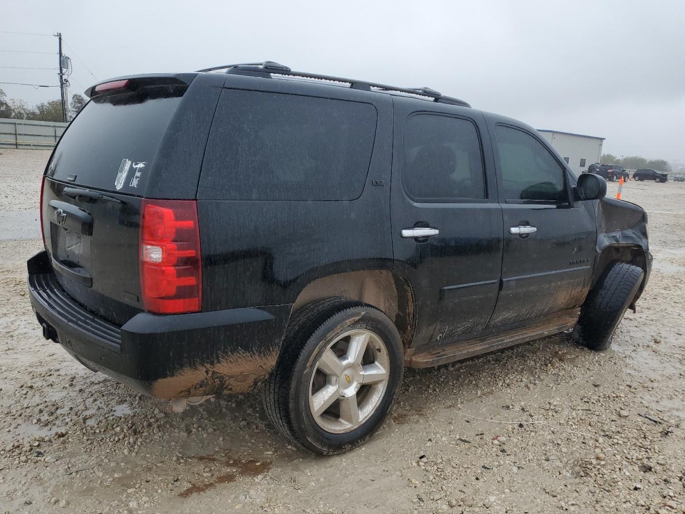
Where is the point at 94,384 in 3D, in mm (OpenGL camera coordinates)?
(-1623, -836, -3449)

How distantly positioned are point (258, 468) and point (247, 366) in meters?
0.62

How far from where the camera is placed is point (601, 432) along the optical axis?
122 inches

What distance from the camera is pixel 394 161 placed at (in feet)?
9.35

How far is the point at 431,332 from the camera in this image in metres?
3.12

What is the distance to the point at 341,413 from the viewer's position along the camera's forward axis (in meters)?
2.77

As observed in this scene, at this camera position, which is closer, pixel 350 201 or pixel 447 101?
pixel 350 201

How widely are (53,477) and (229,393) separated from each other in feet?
3.14

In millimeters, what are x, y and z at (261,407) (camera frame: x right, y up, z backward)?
(-497, -925, -3244)

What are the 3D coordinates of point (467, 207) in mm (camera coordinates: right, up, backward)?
(752, 296, -3162)

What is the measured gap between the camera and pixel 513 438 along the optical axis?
300 cm

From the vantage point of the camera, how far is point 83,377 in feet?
11.6

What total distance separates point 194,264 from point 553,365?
307 centimetres

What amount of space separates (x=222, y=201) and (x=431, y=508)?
1656 millimetres

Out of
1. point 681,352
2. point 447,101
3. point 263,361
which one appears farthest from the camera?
point 681,352

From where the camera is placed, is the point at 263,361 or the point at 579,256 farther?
the point at 579,256

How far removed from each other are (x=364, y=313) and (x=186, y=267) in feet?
3.13

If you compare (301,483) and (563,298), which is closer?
(301,483)

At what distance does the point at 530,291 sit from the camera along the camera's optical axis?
3595 millimetres

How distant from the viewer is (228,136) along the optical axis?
2286 mm

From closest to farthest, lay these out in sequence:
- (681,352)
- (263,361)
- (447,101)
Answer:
(263,361) → (447,101) → (681,352)

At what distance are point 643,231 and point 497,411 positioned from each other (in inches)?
94.6

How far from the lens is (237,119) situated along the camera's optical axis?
7.62 feet
